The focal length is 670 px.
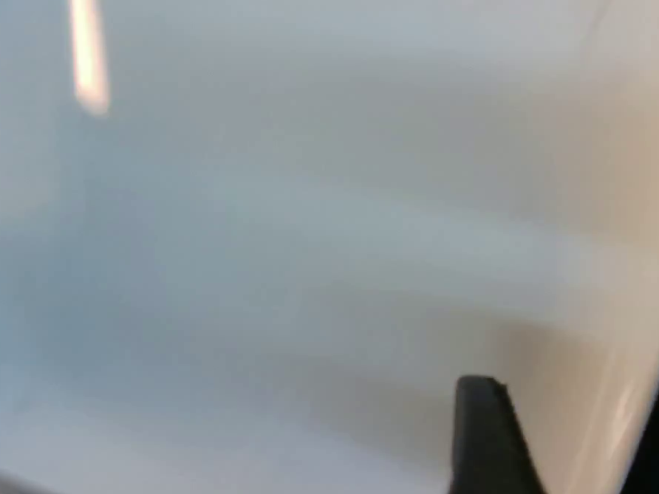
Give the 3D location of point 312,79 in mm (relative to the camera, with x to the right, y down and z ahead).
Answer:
(-4, -41, 166)

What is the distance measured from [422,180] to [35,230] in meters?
0.136

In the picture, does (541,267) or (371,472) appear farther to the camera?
(371,472)

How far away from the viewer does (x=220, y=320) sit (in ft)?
0.669

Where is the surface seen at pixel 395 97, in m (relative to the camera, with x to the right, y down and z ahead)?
(0.016, -0.035, 0.158)

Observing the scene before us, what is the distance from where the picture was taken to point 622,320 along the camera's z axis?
14.8 cm

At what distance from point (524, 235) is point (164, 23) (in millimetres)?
109

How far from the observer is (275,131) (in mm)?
177

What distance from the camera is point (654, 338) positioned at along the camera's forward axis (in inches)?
5.75

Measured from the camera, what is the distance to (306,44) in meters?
0.164

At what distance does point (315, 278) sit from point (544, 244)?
63 millimetres

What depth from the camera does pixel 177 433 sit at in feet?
0.744

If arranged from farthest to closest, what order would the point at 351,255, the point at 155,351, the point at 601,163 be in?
the point at 155,351, the point at 351,255, the point at 601,163

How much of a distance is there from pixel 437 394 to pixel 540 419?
27mm

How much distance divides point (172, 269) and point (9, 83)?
0.252 ft

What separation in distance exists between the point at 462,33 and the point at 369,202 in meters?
0.047

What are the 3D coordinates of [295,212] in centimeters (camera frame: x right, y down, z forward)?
(-0.9, -0.9, 18.2)

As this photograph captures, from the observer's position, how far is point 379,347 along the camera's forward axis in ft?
0.592

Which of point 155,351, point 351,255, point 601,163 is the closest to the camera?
point 601,163

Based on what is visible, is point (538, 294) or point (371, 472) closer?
point (538, 294)

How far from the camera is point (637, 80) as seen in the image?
13.3 centimetres

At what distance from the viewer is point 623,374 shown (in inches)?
5.96

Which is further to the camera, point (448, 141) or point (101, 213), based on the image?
point (101, 213)
